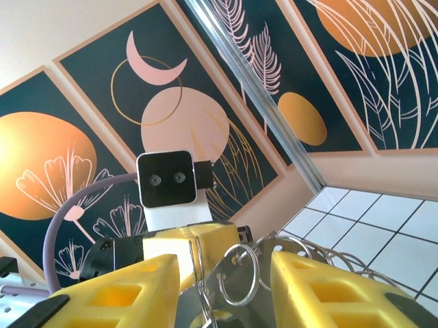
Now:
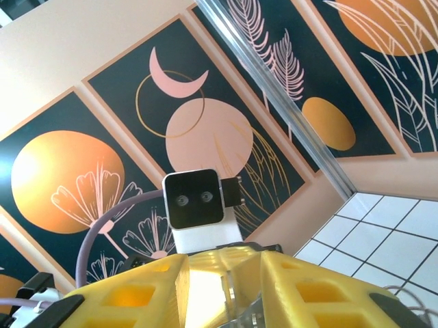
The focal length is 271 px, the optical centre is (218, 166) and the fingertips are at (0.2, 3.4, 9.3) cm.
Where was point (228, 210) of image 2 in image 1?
[201, 192]
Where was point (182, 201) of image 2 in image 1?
[155, 181]
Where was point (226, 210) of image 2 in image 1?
[198, 191]
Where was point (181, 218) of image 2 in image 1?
[153, 197]
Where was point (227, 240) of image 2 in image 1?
[198, 219]
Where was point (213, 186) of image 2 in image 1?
[186, 168]
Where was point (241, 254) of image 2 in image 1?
[211, 229]
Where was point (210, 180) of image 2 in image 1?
[183, 162]
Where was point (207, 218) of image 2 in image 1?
[179, 198]
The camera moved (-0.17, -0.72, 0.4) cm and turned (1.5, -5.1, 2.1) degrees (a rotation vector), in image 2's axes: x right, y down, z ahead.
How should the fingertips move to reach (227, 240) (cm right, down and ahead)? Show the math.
Match in image 1: (198, 219)
Lens distortion: small, but the parallax is too slight for a reliable depth
Depth ≈ 20.2 cm
Right of the camera = (x − centre x) × depth / focal length = (227 − 218) × 20.2 / 271 = 0.7 cm
Down from the camera = (y − centre y) × depth / focal length = (240 − 166) × 20.2 / 271 = 5.5 cm
From the fingertips = (right, down, depth) − fingertips = (0.7, 5.5, 20.2) − (0.2, 3.4, 9.3) = (0.5, 2.1, 10.9) cm
If I closed now, would that point be between the fingertips? no
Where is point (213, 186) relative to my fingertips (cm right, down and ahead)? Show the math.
Match in image 1: (186, 168)
Lens distortion: small
With the camera's turn undone = (186, 168) rotated by (-1.5, 5.1, -2.1) degrees = (210, 176)
Disparity in y = 176 − 186 = -10 px
Pixels from centre = 176 − 166 = 10 px
Depth = (focal length × move down − pixels from centre × move ahead) / disparity = (271 × (-0.72) − 10 × 0.4) / (-10) = (-195.12 − 4) / (-10) = -199.12 / (-10) = 19.9 cm
Right of the camera = (x − centre x) × depth / focal length = (213 − 218) × 19.9 / 271 = -0.4 cm
Down from the camera = (y − centre y) × depth / focal length = (186 − 166) × 19.9 / 271 = 1.5 cm
From the fingertips = (right, down, depth) − fingertips = (-0.4, 1.5, 19.9) − (0.2, 3.4, 9.3) = (-0.6, -1.9, 10.6) cm
If I closed now, would that point be between the fingertips? no
